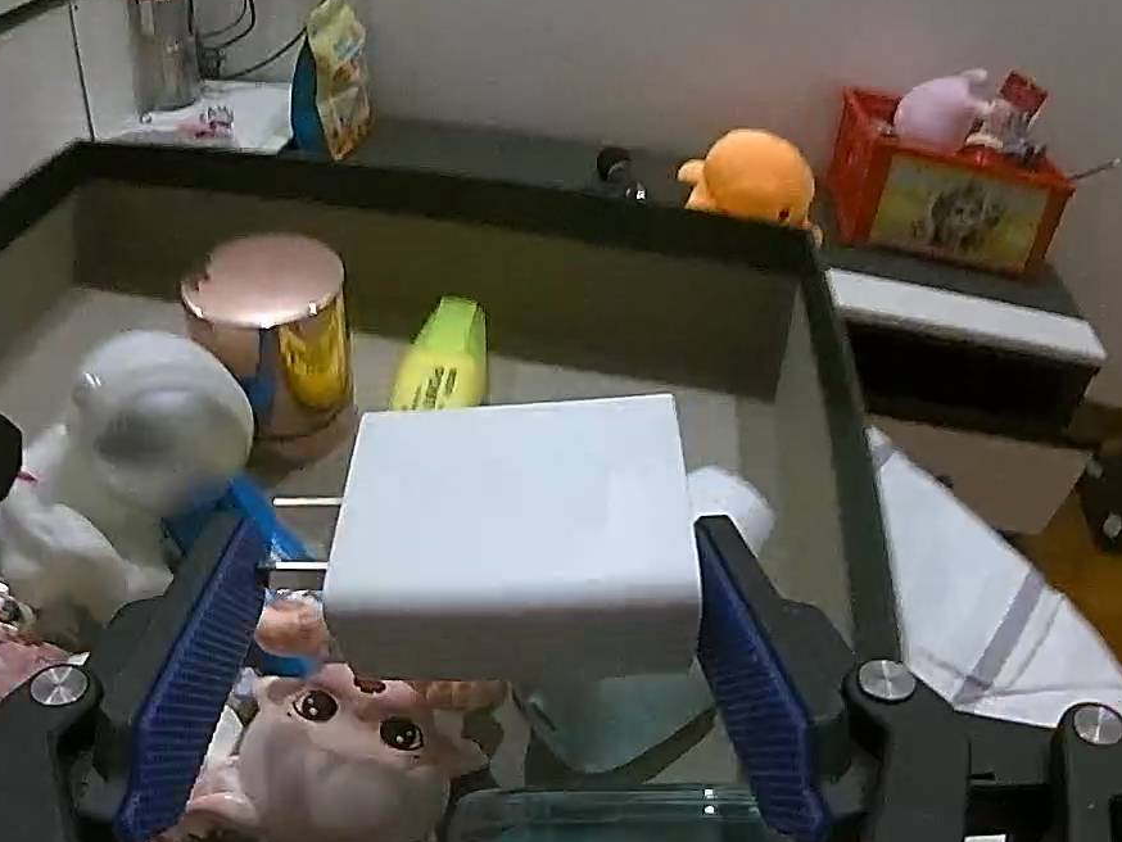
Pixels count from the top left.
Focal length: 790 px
Operator: Could you tell me the width of the white charger block, in inches? No need to be exact.
Robot: About 2 inches.
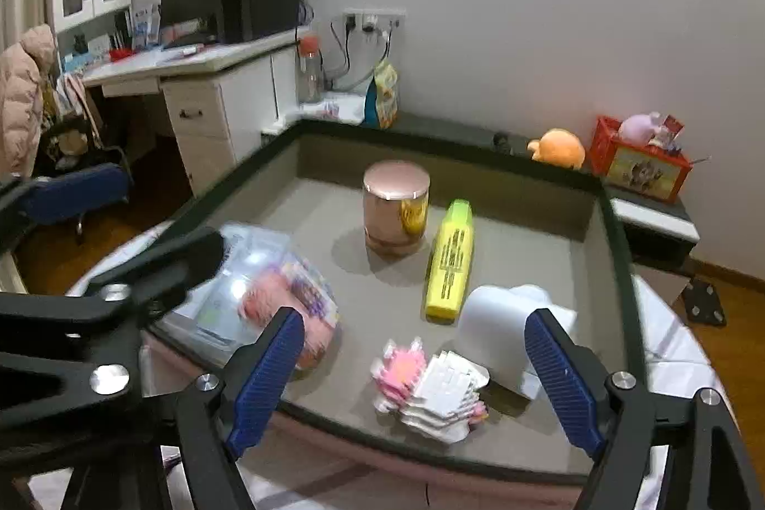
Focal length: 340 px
Operator: Could you tell me the width of the yellow highlighter, in inches? No need to be exact.
Robot: About 1 inch.
